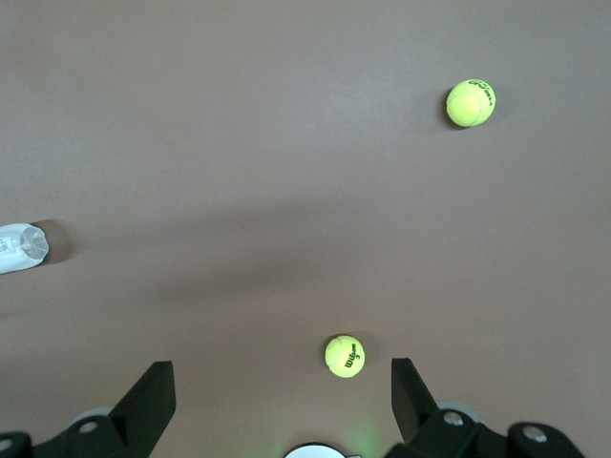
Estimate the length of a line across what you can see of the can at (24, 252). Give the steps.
True size ≈ 7.5 cm
Edge pixels: (24, 223), (24, 269)
Size in pixels = 269 - 223 = 46 px
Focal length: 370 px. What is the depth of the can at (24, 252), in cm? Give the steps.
Depth = focal length · true size / size in pixels = 370 · 7.5 / 46 = 60.3 cm
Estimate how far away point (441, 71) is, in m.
0.57
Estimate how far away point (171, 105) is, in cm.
58.3
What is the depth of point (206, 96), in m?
0.58
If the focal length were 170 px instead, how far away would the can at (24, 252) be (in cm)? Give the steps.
Depth = focal length · true size / size in pixels = 170 · 7.5 / 46 = 27.7 cm
